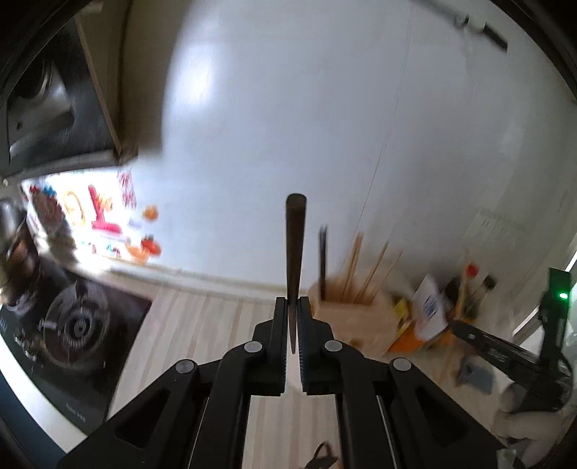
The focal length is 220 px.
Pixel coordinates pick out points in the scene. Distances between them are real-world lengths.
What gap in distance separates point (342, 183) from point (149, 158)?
0.34 m

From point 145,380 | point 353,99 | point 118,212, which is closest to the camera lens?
point 353,99

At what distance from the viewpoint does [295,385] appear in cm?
34.8

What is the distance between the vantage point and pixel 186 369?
0.200ft

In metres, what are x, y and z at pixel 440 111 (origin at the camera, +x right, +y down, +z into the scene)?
(0.230, -0.205, 0.234)

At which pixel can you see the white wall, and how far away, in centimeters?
(289, 108), 26.4 centimeters

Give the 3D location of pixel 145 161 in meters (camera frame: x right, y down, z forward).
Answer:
(-0.260, -0.149, 0.311)

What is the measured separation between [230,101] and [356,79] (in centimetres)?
17.9

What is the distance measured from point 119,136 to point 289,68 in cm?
31.2

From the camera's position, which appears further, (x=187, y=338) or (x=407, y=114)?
(x=187, y=338)

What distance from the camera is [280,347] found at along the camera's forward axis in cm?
8.2

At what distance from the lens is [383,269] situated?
1.286 ft

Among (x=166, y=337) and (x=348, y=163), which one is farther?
(x=166, y=337)

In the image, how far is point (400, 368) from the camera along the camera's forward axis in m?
0.06

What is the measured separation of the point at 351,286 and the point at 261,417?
0.934 ft

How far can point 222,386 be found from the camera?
5.4 cm

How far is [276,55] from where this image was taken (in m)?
0.21

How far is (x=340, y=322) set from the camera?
0.28 metres
